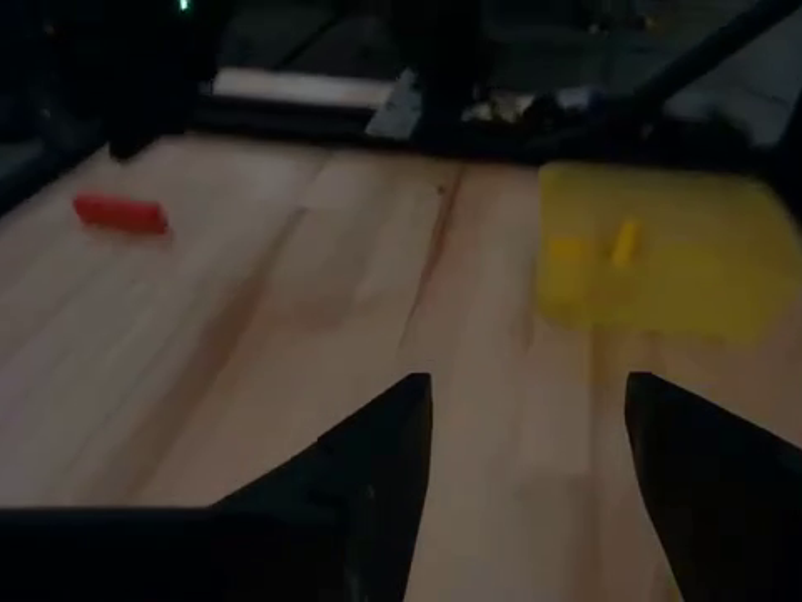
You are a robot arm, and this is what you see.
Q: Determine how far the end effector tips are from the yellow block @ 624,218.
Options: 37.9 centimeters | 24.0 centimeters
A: 37.9 centimeters
